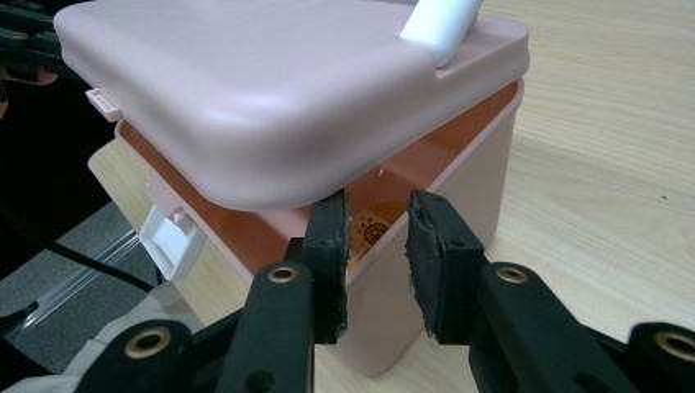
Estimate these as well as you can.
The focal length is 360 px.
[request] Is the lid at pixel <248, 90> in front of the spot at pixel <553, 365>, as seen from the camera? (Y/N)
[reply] N
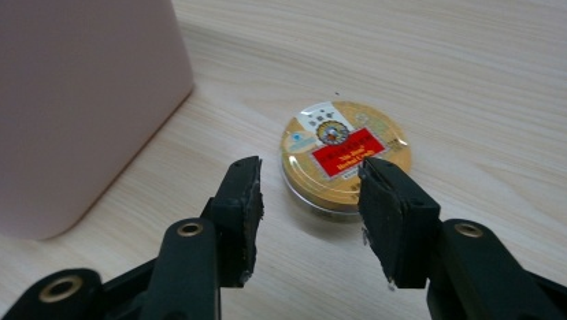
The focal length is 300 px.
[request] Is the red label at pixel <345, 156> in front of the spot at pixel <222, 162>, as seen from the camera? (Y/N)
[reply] Y
